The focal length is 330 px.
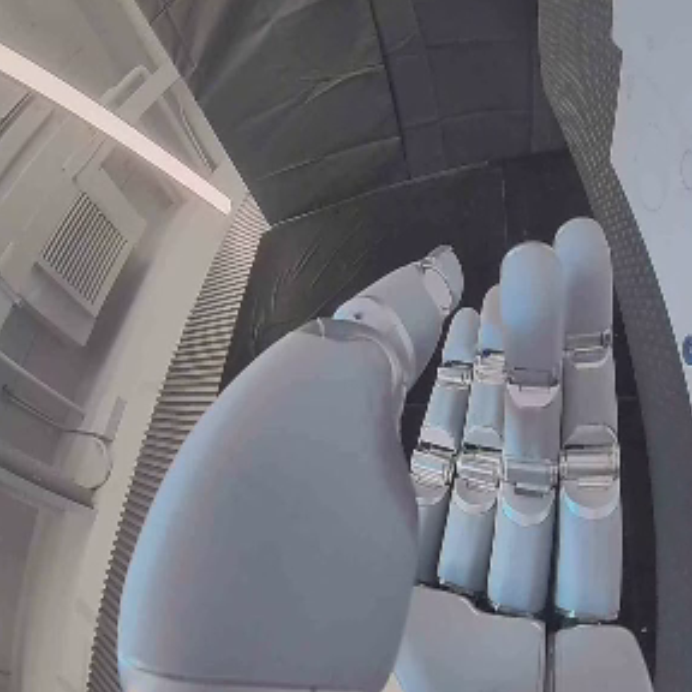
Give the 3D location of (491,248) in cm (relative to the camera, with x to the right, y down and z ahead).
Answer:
(43.2, -24.4, 90.8)

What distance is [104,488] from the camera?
4.343ft

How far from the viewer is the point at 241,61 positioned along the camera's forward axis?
1.011 meters

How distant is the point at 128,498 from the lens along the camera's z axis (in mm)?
1264

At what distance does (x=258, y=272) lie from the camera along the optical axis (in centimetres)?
129.8

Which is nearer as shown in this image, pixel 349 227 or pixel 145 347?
pixel 349 227

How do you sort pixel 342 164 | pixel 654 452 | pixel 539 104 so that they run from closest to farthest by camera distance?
pixel 654 452, pixel 539 104, pixel 342 164

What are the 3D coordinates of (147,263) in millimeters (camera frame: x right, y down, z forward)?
(-1238, -438, 1830)

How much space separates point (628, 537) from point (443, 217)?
0.922 metres

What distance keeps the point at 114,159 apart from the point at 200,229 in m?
0.677

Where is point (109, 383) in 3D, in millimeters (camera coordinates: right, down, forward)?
(-1301, 127, 1525)

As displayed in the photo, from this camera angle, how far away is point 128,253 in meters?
1.710

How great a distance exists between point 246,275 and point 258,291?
0.551 feet

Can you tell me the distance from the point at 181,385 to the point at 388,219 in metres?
0.983

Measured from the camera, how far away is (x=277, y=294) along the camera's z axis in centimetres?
118.4

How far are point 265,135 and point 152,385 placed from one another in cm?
104.6

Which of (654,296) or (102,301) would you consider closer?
(654,296)

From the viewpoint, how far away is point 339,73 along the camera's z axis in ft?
3.294

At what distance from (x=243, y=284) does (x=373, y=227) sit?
0.565 m

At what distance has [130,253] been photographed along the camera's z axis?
1776mm

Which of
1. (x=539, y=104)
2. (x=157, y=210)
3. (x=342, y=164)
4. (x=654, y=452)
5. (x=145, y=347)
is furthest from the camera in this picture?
(x=157, y=210)

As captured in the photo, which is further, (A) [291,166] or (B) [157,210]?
(B) [157,210]

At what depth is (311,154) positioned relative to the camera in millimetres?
1211
